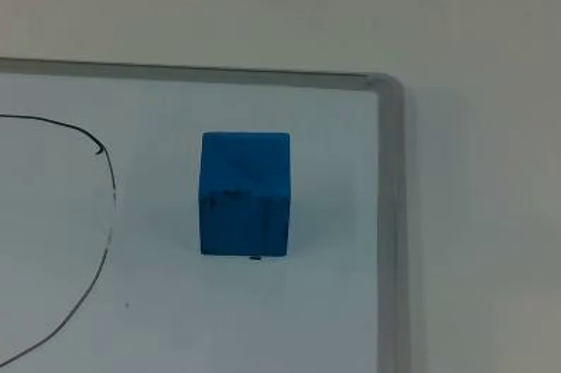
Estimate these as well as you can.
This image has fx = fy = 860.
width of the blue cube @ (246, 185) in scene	4.8 cm
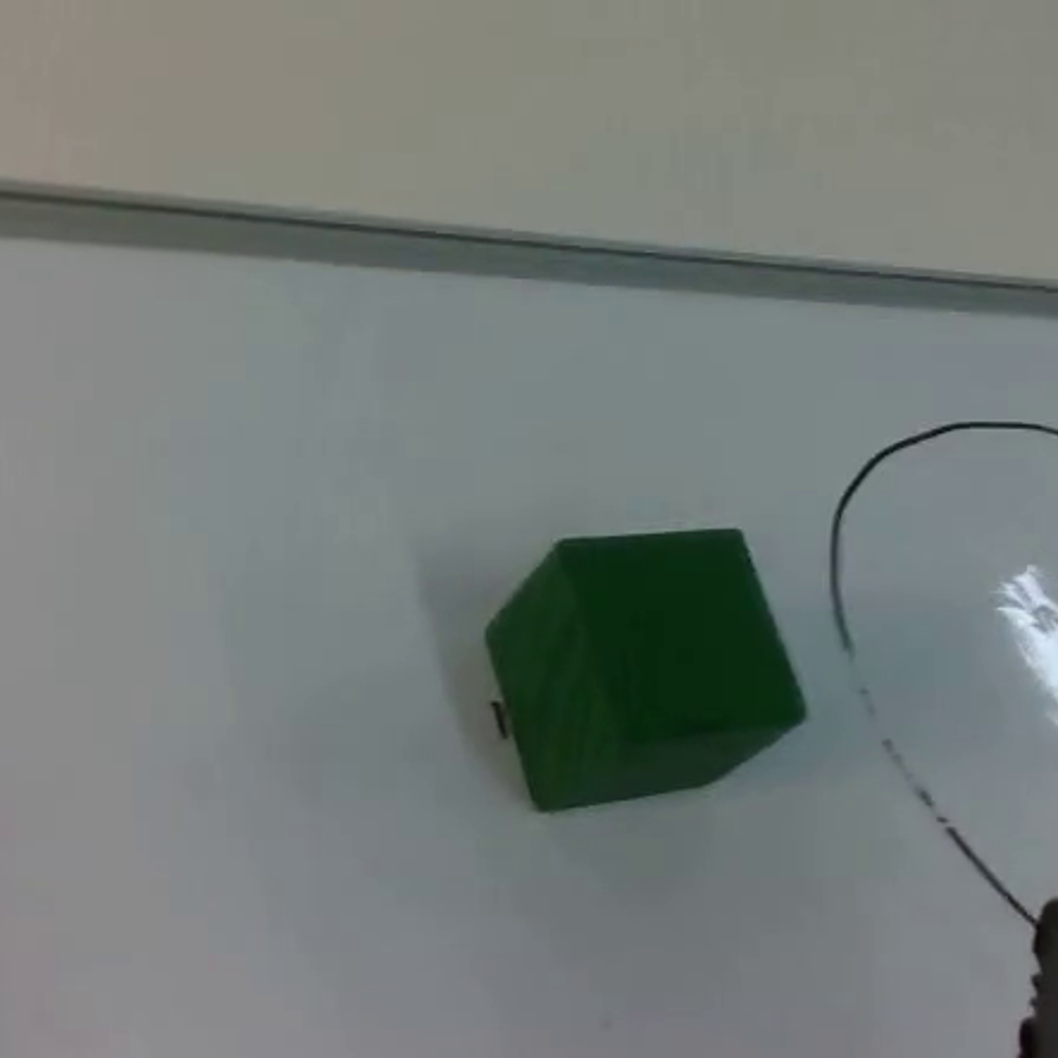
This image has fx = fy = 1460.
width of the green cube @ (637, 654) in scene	6.6 cm
